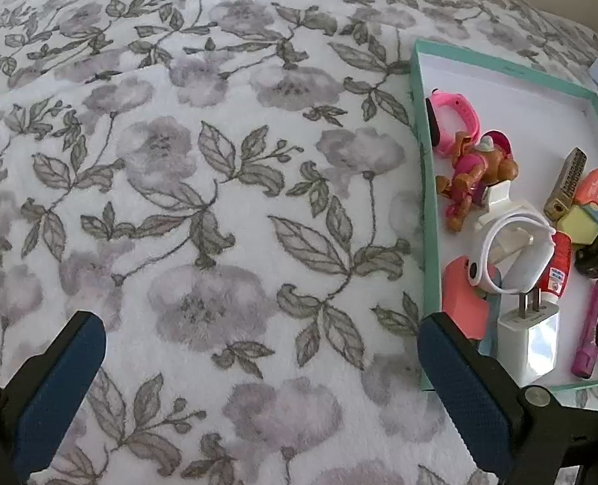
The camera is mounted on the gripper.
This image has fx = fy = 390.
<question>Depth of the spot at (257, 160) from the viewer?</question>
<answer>275 mm</answer>
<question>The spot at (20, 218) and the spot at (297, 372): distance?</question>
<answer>234 mm</answer>
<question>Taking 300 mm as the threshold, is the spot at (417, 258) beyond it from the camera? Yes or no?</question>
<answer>no</answer>
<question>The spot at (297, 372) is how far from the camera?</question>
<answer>218 mm</answer>
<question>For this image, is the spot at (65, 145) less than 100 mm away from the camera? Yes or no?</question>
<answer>no</answer>
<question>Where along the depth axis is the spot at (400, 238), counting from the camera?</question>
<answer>257 mm</answer>
